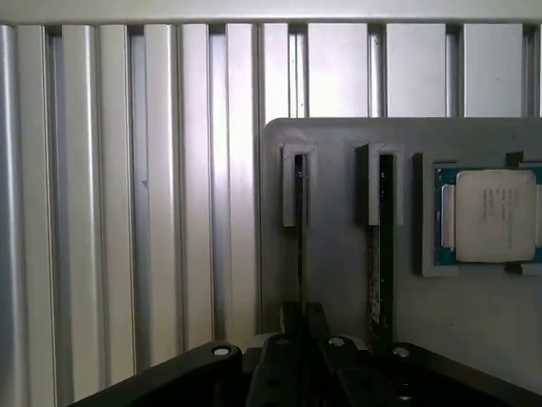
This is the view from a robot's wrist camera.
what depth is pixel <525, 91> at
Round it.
~19 cm
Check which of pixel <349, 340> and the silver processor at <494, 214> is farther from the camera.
the silver processor at <494, 214>
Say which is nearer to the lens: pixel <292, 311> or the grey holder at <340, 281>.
pixel <292, 311>
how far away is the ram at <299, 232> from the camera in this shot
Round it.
~16 cm
